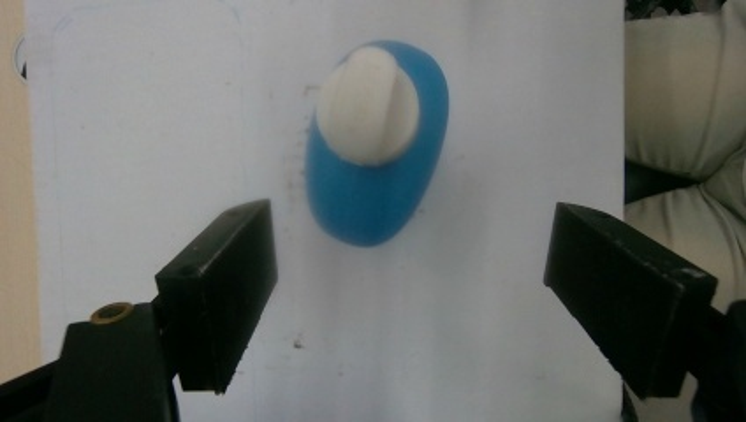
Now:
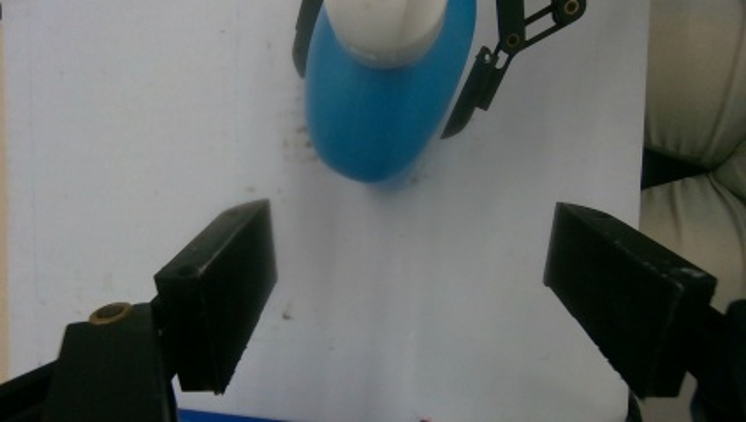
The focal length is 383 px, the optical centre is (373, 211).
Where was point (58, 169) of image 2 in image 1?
[83, 215]
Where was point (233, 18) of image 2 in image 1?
[237, 71]
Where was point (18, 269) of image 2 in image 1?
[49, 309]
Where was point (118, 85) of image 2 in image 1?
[134, 136]
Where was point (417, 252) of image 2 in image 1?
[417, 282]
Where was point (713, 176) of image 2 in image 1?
[703, 188]
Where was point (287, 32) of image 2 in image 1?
[288, 82]
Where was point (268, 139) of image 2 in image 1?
[274, 182]
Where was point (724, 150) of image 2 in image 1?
[711, 165]
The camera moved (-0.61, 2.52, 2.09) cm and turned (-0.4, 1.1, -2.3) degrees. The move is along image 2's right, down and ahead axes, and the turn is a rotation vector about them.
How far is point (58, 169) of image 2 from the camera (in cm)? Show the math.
Same point in image 1: (83, 215)
Lens distortion: small
With the camera's turn undone = (83, 215) rotated by (0.4, -1.1, 2.3) degrees = (71, 200)
Parallax in y = 200 - 169 = 31 px
Pixels from centre = 200 - 211 = -11 px
Depth = (focal length · move down - pixels from centre · move ahead) / parallax = (383 · 2.52 - (-11) · 2.09) / 31 = (965.16 - (-22.99)) / 31 = 988.15 / 31 = 31.9 cm
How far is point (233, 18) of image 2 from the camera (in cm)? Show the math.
Same point in image 1: (237, 71)
Lens distortion: small
With the camera's turn undone = (237, 71) rotated by (0.4, -1.1, 2.3) degrees = (234, 61)
Parallax in y = 61 - 18 = 43 px
Pixels from centre = 61 - 211 = -150 px
Depth = (focal length · move down - pixels from centre · move ahead) / parallax = (383 · 2.52 - (-150) · 2.09) / 43 = (965.16 - (-313.5)) / 43 = 1278.66 / 43 = 29.7 cm
